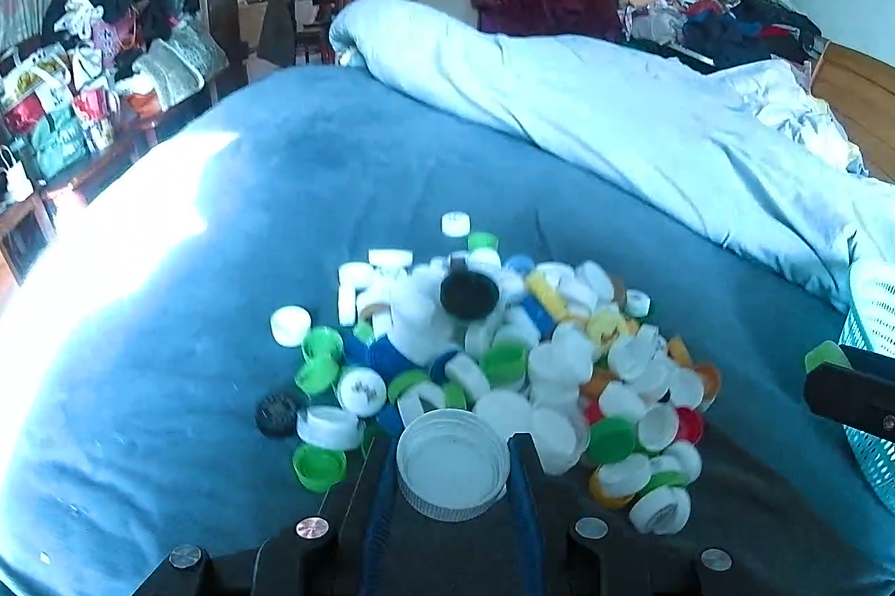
If the image is revealed gradually from the bottom up, which of the wide white cap at pixel (453, 473) or the black cap at pixel (469, 296) appears first?
[1] the black cap
[2] the wide white cap
Answer: 2
Which of the wide white cap at pixel (453, 473) or the black cap at pixel (469, 296) has the larger y coordinate if y increases downward in the image?
[1] the black cap
[2] the wide white cap
Answer: 2
Suppose a depth-based mist overlay is applied to the picture. Which of the wide white cap at pixel (453, 473) or the black cap at pixel (469, 296) would be hidden more by the mist?
[1] the wide white cap
[2] the black cap
Answer: 2
